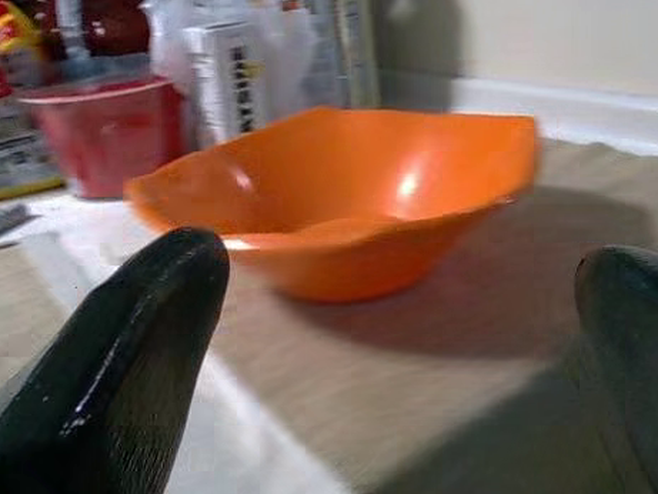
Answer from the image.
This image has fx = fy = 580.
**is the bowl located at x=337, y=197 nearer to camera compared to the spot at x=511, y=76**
Yes

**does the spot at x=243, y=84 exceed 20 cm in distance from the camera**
Yes

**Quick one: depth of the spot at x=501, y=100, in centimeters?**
50.7 cm

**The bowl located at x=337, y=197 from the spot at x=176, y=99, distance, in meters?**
0.174 m

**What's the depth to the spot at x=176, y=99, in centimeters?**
44.7 cm

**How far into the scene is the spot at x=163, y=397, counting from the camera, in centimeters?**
7.8 cm

